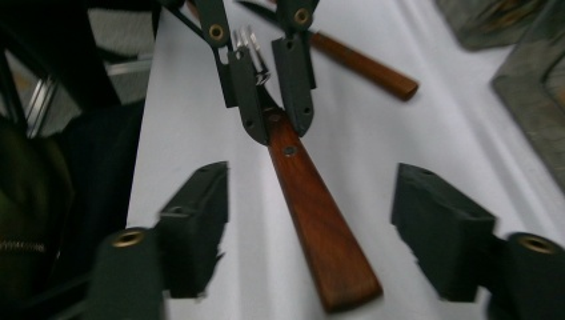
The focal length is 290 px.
Prompt: How far is it from the spot at <84, 139> over to the spot at <23, 200>?
A: 168 mm
B: 80 mm
Response: B

Prompt: Report the point-to-point distance between the spot at <527, 175> and the spot at <227, 300>.
A: 192 mm
B: 44 mm
C: 92 mm
Response: A

Prompt: Identify whichever of the spot at <527, 175> and the spot at <476, 48> lies farther from the camera.
A: the spot at <476, 48>
B: the spot at <527, 175>
Response: A

Prompt: Let me know the depth of the spot at <227, 300>.
A: 153 mm
B: 322 mm
Response: A

Prompt: how much behind the spot at <172, 259> is the spot at <267, 190>
A: 120 mm
B: 217 mm
C: 67 mm
Response: A

